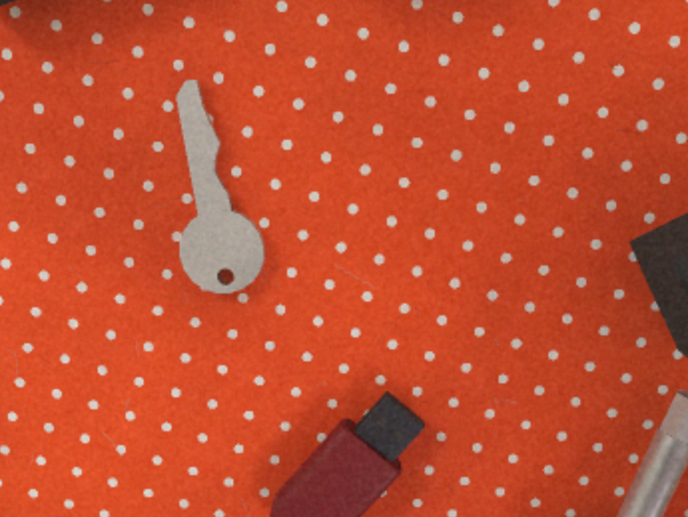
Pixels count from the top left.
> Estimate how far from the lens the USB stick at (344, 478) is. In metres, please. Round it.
0.18 m
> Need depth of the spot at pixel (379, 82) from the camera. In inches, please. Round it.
7 in
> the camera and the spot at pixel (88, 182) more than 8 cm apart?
Yep
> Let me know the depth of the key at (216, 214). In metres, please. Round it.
0.18 m
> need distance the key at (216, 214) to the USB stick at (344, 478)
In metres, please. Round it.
0.07 m
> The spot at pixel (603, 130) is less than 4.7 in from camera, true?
Nope
